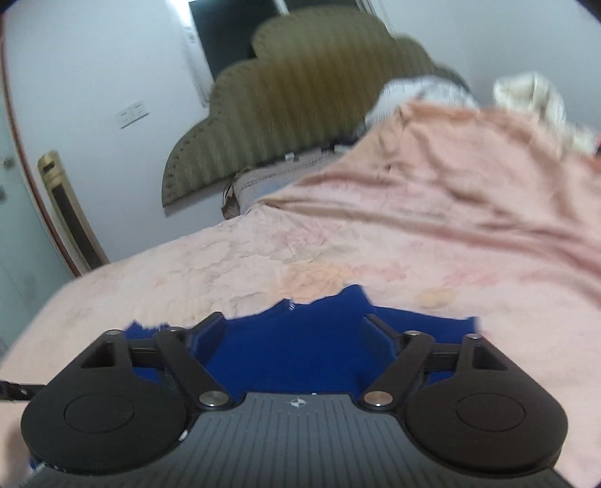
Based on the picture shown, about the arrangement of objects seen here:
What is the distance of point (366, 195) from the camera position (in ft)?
1.456

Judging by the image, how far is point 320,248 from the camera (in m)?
0.392

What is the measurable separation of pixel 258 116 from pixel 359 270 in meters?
1.181

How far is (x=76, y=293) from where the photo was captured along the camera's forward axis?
1.885 feet

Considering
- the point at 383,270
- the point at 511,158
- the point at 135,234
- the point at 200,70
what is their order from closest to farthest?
the point at 383,270, the point at 511,158, the point at 200,70, the point at 135,234

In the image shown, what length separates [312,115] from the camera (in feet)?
4.310

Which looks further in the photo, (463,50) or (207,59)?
(463,50)

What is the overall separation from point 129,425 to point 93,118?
1595 mm

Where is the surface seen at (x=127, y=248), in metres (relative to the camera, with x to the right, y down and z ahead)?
(-0.938, -0.017, 1.337)

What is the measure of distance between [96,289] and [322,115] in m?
1.274

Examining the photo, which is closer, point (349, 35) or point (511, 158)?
point (511, 158)

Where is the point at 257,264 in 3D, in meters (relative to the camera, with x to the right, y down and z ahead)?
(-0.060, 0.019, 0.411)

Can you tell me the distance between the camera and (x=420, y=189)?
402mm

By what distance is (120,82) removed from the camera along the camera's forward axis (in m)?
1.011

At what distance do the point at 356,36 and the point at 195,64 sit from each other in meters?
0.875

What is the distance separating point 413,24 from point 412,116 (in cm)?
144.0

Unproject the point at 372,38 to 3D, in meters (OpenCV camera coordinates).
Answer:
(0.427, -1.213, 1.205)

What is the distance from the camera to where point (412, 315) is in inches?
9.04

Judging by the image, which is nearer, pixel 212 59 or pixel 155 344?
pixel 155 344

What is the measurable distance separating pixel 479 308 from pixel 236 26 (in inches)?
63.32

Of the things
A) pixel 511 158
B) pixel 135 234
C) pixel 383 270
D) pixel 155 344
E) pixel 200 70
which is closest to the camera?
pixel 155 344

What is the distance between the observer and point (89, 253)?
3.469 ft

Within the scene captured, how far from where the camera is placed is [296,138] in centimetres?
134.2
